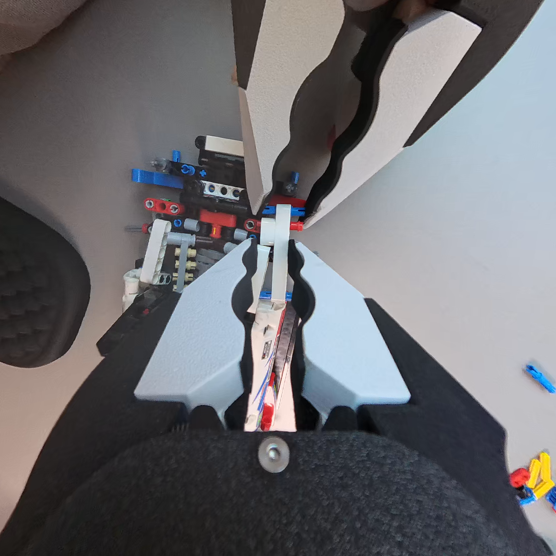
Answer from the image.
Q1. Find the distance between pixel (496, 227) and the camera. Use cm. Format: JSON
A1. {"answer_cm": 16.7}

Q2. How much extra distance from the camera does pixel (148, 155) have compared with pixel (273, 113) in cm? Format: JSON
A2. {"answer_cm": 8.0}

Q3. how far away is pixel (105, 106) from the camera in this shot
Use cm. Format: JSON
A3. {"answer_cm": 17.6}

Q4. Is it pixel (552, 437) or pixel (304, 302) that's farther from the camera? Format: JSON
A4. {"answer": "pixel (552, 437)"}

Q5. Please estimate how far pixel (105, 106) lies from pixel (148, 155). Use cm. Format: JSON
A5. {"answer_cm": 4.2}

